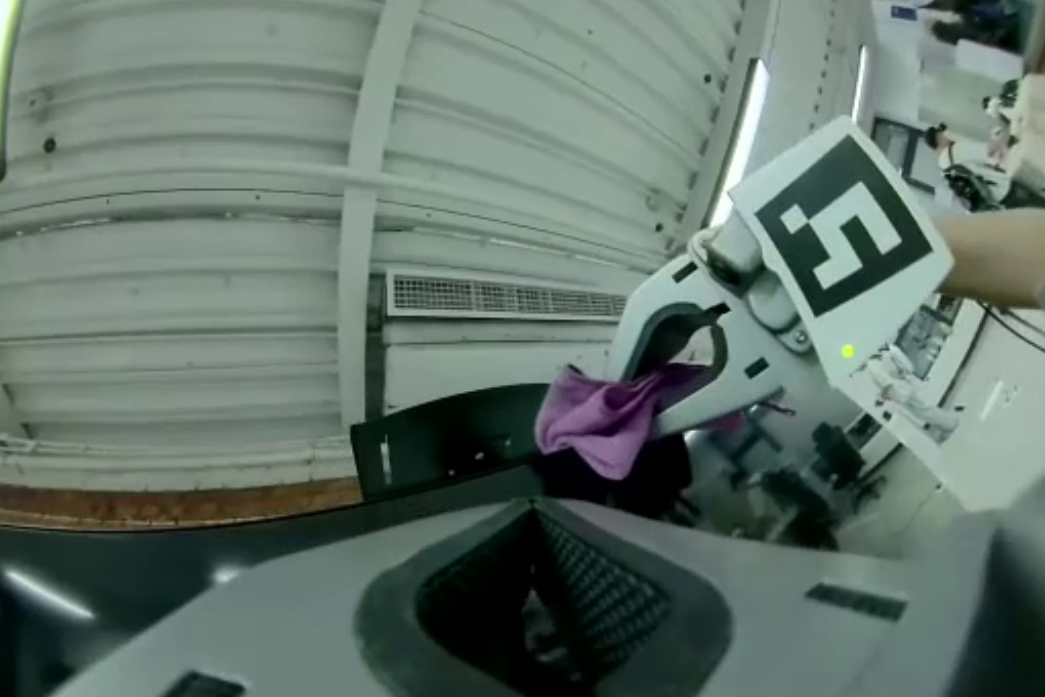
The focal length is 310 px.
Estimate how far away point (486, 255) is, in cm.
139.8
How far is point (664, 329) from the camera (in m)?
0.183
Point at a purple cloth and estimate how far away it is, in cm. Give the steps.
Location: (599, 419)
Edge pixels: (567, 367), (648, 429)
Size in the image = √((648 - 567)² + (429 - 367)²) = 102 px
Physical size ≈ 6.0 cm
Depth = focal length · physical size / size in the image = 310 · 6.0 / 102 = 18.2 cm
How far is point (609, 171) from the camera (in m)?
1.461
